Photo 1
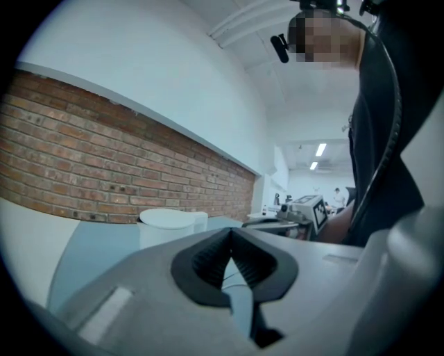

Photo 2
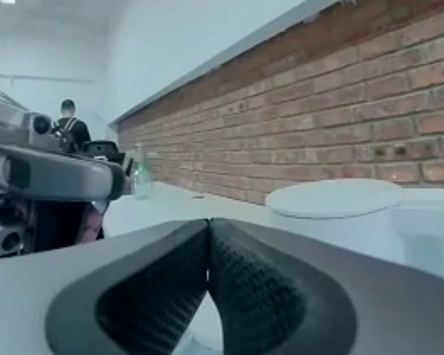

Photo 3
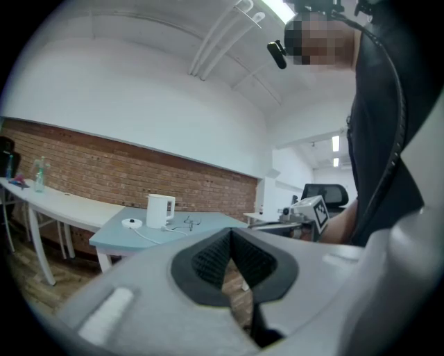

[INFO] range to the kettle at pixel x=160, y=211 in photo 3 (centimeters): 64
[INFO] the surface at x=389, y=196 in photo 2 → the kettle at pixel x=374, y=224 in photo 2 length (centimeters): 4
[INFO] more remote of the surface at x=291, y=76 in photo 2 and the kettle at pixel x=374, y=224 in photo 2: surface at x=291, y=76 in photo 2
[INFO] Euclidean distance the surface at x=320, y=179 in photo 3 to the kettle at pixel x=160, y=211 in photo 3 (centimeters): 723
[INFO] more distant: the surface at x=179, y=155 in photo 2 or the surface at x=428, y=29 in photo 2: surface at x=179, y=155 in photo 2
